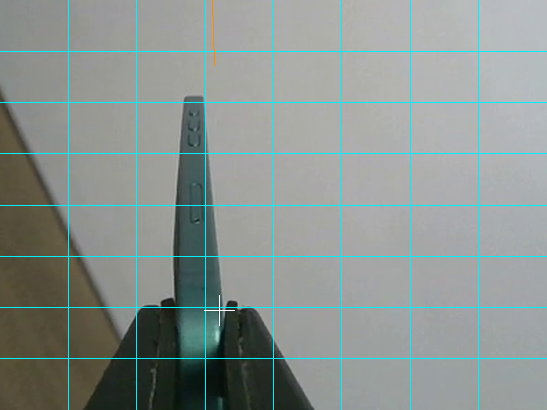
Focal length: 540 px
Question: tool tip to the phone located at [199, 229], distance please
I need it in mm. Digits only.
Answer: 21

